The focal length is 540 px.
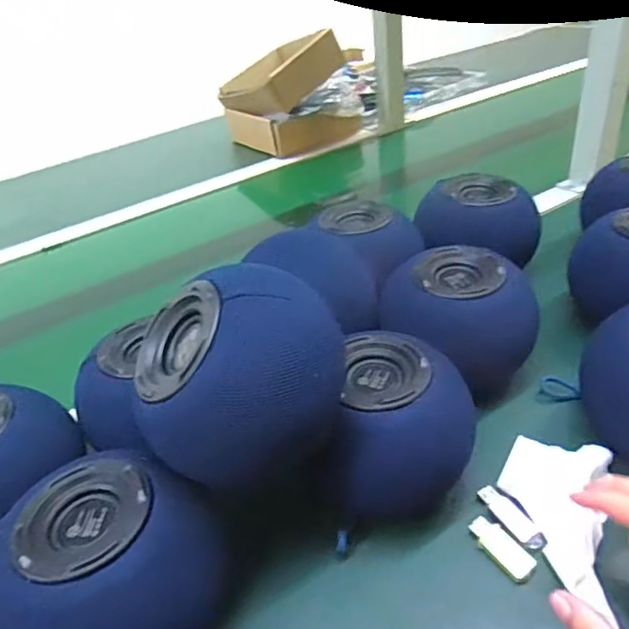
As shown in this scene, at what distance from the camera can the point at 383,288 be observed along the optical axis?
19.11 inches

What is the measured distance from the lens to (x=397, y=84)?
105.1 centimetres

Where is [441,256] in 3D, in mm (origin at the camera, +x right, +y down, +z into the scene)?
(110, -50, 465)

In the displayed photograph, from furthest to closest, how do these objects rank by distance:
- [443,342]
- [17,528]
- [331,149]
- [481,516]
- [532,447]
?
[331,149] > [443,342] > [532,447] > [481,516] > [17,528]

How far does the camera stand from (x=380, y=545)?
36.9 centimetres

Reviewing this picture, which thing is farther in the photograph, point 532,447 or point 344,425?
point 532,447

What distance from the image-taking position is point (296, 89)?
96.5 centimetres

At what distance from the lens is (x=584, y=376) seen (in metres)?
0.425

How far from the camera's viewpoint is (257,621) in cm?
33.0

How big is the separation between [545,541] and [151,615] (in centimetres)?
24.8

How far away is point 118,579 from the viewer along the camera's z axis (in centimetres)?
28.1

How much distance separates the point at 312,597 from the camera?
1.137 feet

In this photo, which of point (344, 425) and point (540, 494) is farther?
point (540, 494)

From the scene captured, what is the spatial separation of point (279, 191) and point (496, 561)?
2.815ft

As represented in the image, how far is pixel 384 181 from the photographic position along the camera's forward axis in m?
1.149

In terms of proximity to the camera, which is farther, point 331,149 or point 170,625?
point 331,149

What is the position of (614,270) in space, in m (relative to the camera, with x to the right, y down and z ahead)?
(0.281, -0.041, 0.504)

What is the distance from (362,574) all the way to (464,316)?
0.753 ft

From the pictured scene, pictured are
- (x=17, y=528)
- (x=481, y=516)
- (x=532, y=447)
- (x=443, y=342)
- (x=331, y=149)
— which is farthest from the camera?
(x=331, y=149)

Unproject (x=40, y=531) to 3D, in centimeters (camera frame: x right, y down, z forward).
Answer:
(-15.2, 12.1, 30.0)

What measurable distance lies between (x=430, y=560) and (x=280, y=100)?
0.815 meters

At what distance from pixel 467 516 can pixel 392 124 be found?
0.887 m

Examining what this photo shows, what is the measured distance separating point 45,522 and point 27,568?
3.2 centimetres
